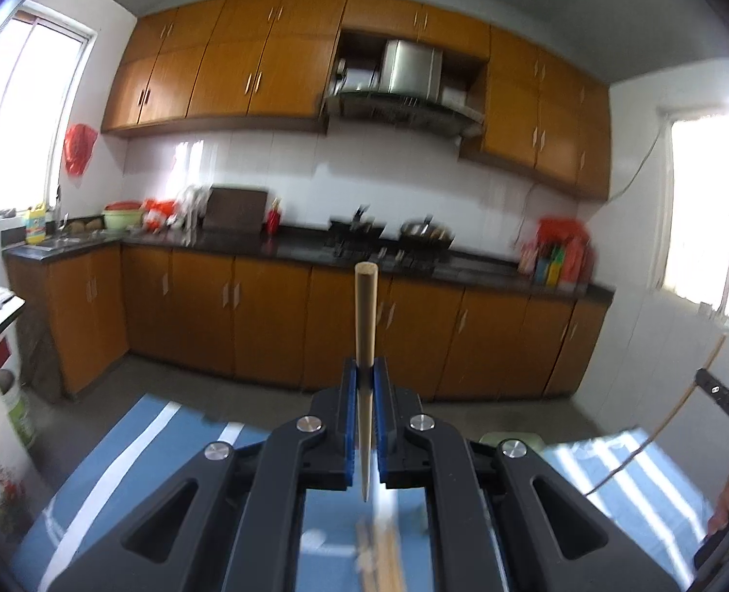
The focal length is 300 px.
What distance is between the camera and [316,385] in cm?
157.1

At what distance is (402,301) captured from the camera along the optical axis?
145.9cm

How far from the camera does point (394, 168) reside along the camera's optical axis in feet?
5.961

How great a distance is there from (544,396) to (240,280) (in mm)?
2088

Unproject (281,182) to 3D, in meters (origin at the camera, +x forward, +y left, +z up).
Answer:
(1.801, 0.541, 0.739)

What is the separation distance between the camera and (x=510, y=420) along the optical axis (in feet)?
5.031

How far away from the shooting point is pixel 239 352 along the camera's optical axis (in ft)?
4.877

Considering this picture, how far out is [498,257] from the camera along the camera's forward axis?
2011 millimetres

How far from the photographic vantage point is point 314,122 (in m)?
1.445

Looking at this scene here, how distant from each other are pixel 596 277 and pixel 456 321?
4.161 feet

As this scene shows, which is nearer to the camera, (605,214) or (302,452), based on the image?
(302,452)

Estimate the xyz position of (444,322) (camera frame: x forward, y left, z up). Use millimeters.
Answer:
(1506, -416, -140)

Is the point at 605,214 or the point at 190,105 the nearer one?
the point at 190,105

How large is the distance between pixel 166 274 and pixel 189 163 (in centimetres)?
92.6

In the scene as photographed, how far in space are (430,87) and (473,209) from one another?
88.3 cm

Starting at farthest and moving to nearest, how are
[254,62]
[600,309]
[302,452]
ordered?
[600,309]
[254,62]
[302,452]

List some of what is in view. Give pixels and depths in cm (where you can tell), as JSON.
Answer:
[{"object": "range hood", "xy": [405, 93], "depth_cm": 125.9}, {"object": "pale wooden chopstick", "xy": [364, 311]}, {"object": "dark counter", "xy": [298, 251], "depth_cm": 148.6}]

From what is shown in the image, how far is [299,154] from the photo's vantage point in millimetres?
1757
